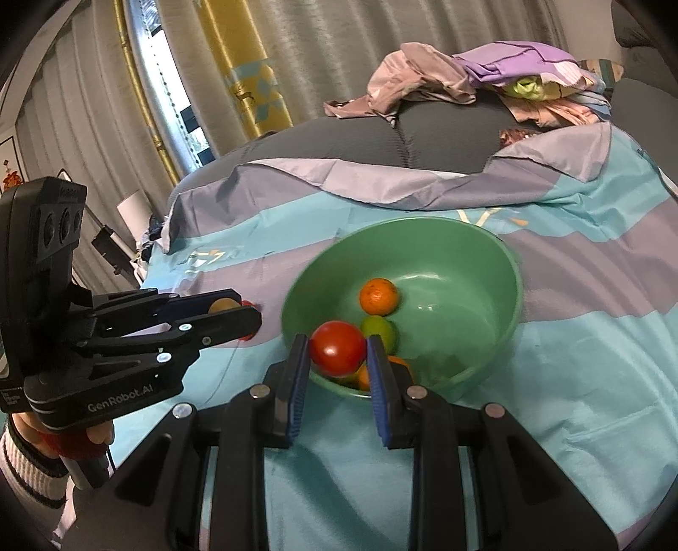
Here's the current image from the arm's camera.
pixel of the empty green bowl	Not in this picture.
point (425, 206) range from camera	406 millimetres.
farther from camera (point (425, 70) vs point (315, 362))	Point (425, 70).
